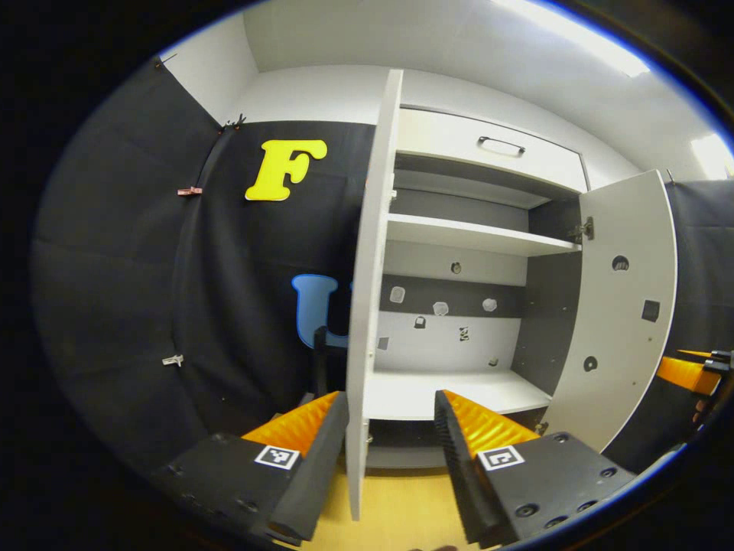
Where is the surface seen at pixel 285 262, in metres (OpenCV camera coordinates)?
(-0.239, -0.044, 0.687)

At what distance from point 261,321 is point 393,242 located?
1.539 feet

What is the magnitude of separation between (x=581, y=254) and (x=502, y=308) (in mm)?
278

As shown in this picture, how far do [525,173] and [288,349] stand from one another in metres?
0.75

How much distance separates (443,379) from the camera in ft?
1.69

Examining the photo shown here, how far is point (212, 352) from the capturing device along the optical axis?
0.69m

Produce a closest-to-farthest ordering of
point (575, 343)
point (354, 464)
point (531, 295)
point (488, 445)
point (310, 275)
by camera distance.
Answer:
point (488, 445) < point (354, 464) < point (575, 343) < point (531, 295) < point (310, 275)

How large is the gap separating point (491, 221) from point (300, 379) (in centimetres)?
75.2

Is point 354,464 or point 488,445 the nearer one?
point 488,445

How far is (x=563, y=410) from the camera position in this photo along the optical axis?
0.28 m

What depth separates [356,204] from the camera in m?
0.69

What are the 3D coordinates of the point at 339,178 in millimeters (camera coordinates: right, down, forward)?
(-90, -332, 688)

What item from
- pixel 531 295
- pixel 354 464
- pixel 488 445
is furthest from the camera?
pixel 531 295

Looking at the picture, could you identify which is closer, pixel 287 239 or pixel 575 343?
pixel 575 343

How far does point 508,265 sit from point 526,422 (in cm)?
46.5

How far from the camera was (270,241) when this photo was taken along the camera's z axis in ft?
2.27

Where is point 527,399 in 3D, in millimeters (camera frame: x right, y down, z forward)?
(334, 304, 375)

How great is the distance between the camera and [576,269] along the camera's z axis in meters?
0.36

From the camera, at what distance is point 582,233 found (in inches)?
12.78

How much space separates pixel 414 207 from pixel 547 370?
0.55m

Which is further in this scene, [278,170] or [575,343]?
[278,170]

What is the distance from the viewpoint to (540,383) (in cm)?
41.7

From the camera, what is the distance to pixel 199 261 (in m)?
0.69
